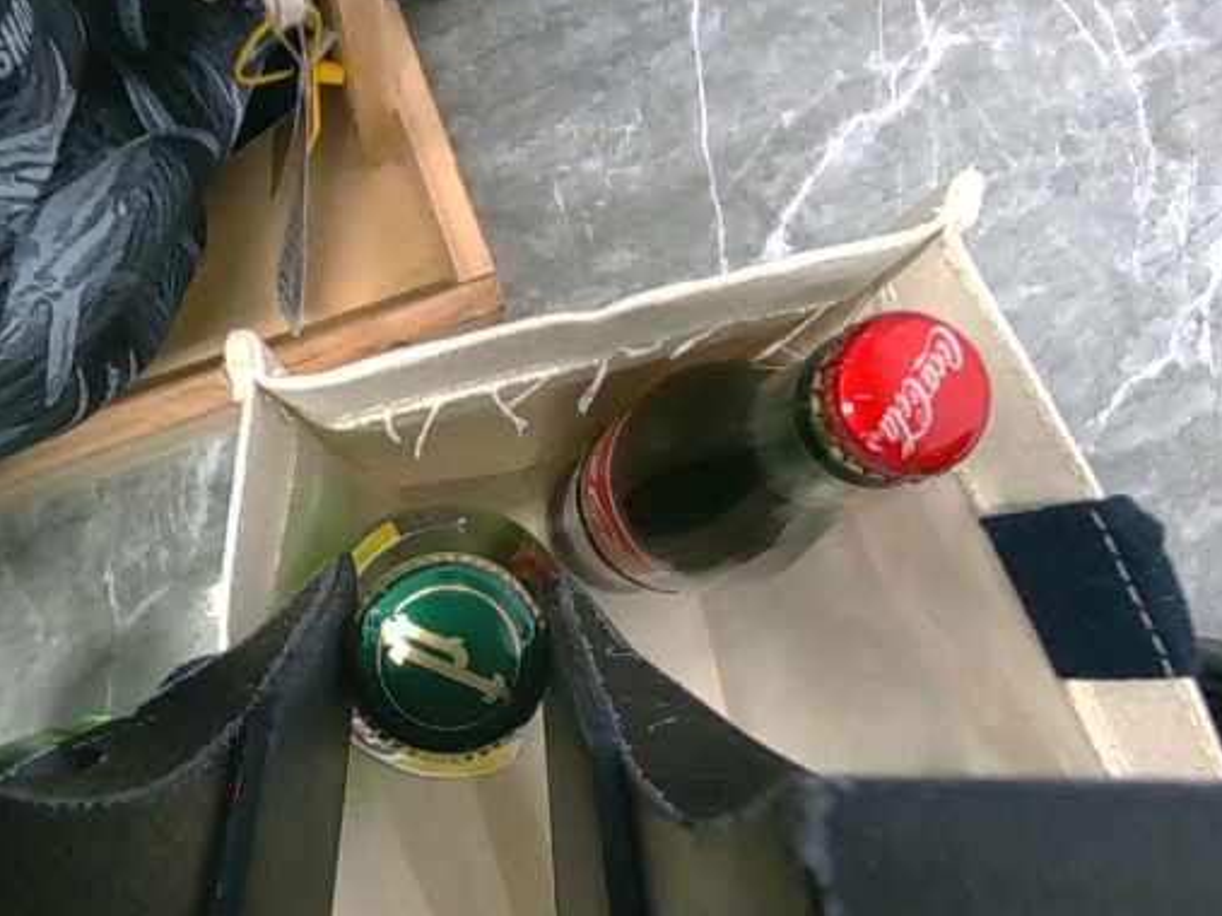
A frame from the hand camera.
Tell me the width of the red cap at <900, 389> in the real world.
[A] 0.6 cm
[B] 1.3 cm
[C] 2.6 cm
C
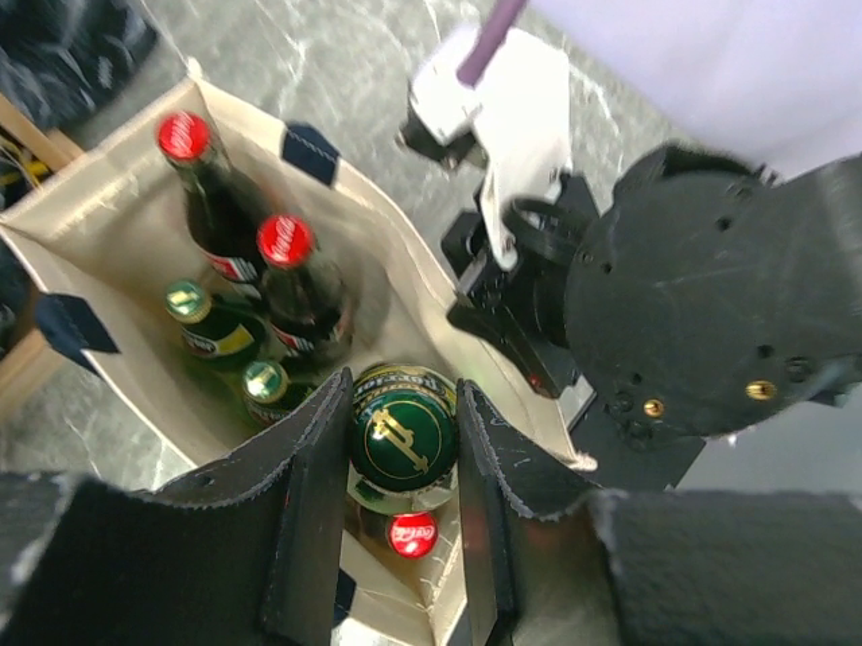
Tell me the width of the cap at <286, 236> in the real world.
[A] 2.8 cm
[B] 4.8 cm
A
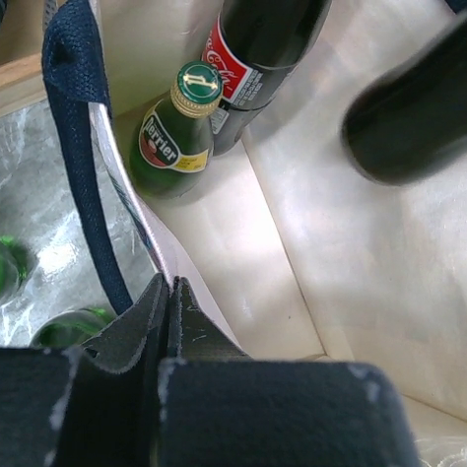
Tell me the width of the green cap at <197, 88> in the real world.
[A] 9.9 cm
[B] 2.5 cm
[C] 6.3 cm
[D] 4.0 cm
B
